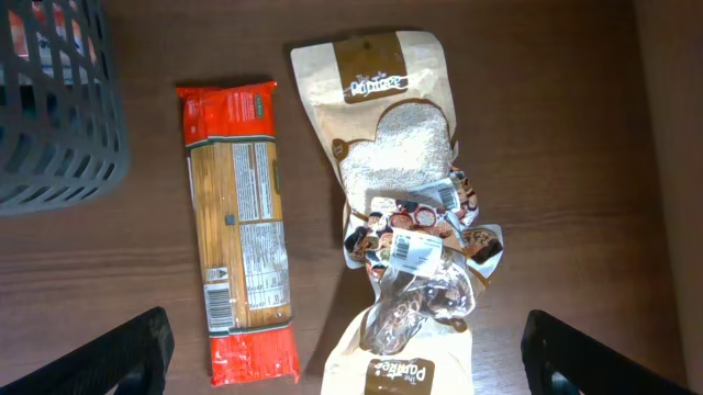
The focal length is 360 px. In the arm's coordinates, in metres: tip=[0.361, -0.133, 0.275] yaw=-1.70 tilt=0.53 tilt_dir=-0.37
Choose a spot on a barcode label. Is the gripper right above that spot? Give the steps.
Barcode label: at (218, 305)
Where the gripper would land: (311, 251)
Gap right in the picture ≈ -0.086 m
Gap up in the picture ≈ -0.049 m
Picture right, in the arm's axes = (cos(yaw), sin(yaw)) = (cos(-1.70), sin(-1.70)) = (-0.129, -0.992)
Picture up, in the arm's axes = (-sin(yaw), cos(yaw)) = (0.992, -0.129)
Move = gap right * picture right + gap up * picture up = -0.086 * (-0.129, -0.992) + (-0.049) * (0.992, -0.129) = (-0.038, 0.092) m
New position = tip + move = (0.361, -0.133) + (-0.038, 0.092) = (0.323, -0.041) m
Length of the move = sqrt((-0.038)^2 + 0.092^2) = 0.100 m
Lined up (within 0.02 m)? 0.100 >= 0.02, so no
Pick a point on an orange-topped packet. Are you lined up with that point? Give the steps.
Orange-topped packet: at (227, 114)
Where the gripper would land: (311, 251)
Gap right in the picture ≈ -0.083 m
Gap up in the picture ≈ 0.131 m
Picture right, in the arm's axes = (cos(yaw), sin(yaw)) = (cos(-1.70), sin(-1.70)) = (-0.129, -0.992)
Picture up, in the arm's axes = (-sin(yaw), cos(yaw)) = (0.992, -0.129)
Move = gap right * picture right + gap up * picture up = -0.083 * (-0.129, -0.992) + 0.131 * (0.992, -0.129) = (0.141, 0.065) m
New position = tip + move = (0.361, -0.133) + (0.141, 0.065) = (0.502, -0.068) m
Length of the move = sqrt(0.141^2 + 0.065^2) = 0.155 m
Lined up (within 0.02 m)? 0.155 >= 0.02, so no
